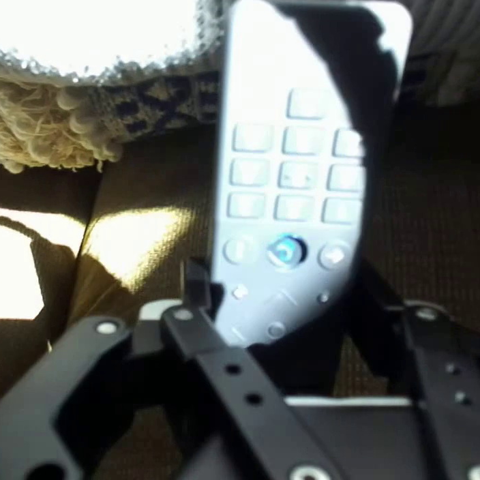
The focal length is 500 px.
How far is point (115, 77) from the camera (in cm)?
21.3
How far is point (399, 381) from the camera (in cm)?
12.3
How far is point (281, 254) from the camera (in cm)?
14.7
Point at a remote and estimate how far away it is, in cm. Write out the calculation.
Pixel: (314, 52)
Endpoints: (216, 164), (368, 179)
Apparent size = √((368 - 216)² + (179 - 164)²) = 153 px
Actual size ≈ 4.3 cm
Depth = focal length · actual size / apparent size = 500 · 4.3 / 153 = 14.1 cm
